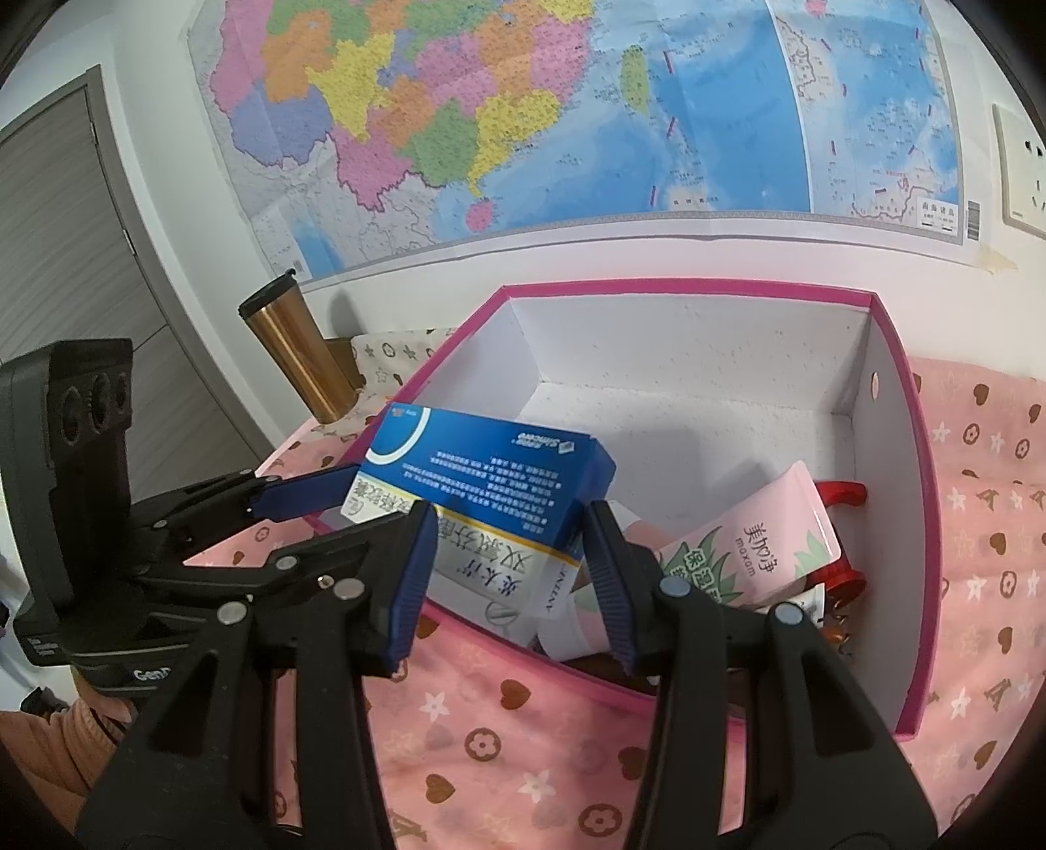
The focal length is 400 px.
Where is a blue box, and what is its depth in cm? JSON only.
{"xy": [510, 488], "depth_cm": 12.6}
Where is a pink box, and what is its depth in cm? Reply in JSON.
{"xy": [706, 385], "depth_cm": 28.8}
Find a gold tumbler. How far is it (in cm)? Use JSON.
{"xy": [278, 314], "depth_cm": 40.4}
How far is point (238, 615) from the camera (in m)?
0.06
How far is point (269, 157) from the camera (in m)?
0.41
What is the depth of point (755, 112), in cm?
16.2
